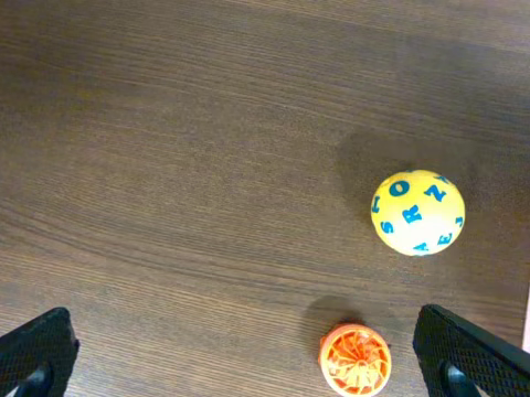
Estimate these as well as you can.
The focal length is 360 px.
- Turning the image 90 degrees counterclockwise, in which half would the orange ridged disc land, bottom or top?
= top
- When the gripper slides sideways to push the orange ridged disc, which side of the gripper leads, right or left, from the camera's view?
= right
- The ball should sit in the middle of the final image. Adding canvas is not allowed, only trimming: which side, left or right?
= left
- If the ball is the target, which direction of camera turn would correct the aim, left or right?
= right
